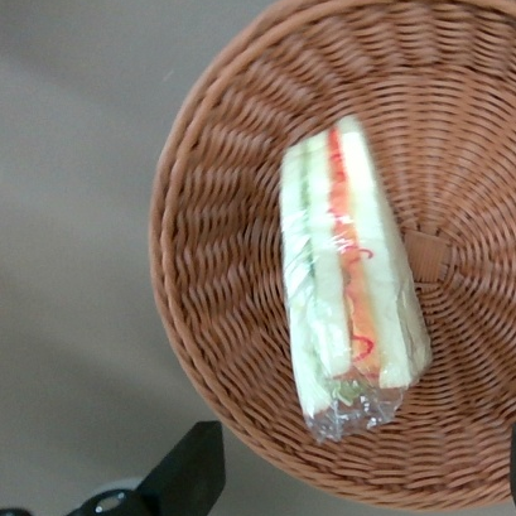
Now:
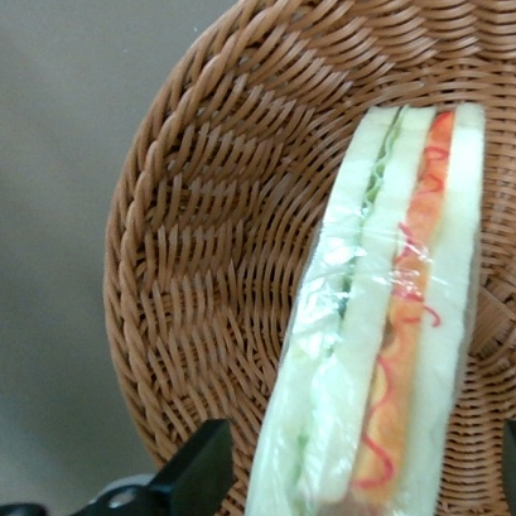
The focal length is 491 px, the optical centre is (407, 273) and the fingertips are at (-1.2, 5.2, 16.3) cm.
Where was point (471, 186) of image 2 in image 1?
[364, 167]
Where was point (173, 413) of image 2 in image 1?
[252, 410]
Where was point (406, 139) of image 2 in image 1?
[314, 157]
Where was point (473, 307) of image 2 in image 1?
[395, 238]
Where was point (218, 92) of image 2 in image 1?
[187, 184]
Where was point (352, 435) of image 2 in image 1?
[340, 334]
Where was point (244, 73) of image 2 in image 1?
[198, 164]
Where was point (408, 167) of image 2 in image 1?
[321, 174]
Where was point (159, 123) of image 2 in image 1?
[160, 218]
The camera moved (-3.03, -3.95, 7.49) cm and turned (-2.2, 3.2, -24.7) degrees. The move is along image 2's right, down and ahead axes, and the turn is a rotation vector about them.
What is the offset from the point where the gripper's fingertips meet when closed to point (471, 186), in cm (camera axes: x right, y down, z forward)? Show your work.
Match in image 1: (364, 167)
Lens distortion: small
Corrected for the turn = (364, 167) rotated by (2.2, -3.2, 24.7) degrees = (390, 133)
Parallax in x = 390 - 471 = -81 px
Pixels from centre = 390 - 407 = -17 px
Depth = (focal length * move right - pixels from centre * move ahead) / parallax = (491 * (-3.03) - (-17) * 7.49) / (-81) = (-1487.73 - (-127.33)) / (-81) = -1360.4 / (-81) = 16.8 cm
Right of the camera = (x - centre x) * depth / focal length = (471 - 407) * 16.8 / 491 = 2.2 cm
Down from the camera = (y - centre y) * depth / focal length = (186 - 273) * 16.8 / 491 = -3.0 cm
Offset = (right, down, depth) - fingertips = (2.2, -3.0, 16.8) - (-1.2, 5.2, 16.3) = (3.4, -8.2, 0.5) cm
Between the fingers? no
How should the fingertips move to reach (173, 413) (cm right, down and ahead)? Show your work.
Match in image 1: (252, 410)
Lens distortion: small
Corrected for the turn = (252, 410) rotated by (2.2, -3.2, 24.7) degrees = (183, 309)
Parallax in y = 309 - 413 = -104 px
Pixels from centre = 309 - 273 = 36 px
Depth = (focal length * move down - pixels from centre * move ahead) / parallax = (491 * (-3.95) - 36 * 7.49) / (-104) = (-1939.45 - 269.64) / (-104) = -2209.09 / (-104) = 21.2 cm
Right of the camera = (x - centre x) * depth / focal length = (173 - 407) * 21.2 / 491 = -10.1 cm
Down from the camera = (y - centre y) * depth / focal length = (413 - 273) * 21.2 / 491 = 6.0 cm
Offset = (right, down, depth) - fingertips = (-10.1, 6.0, 21.2) - (-1.2, 5.2, 16.3) = (-8.9, 0.8, 4.9) cm
Between the fingers? no
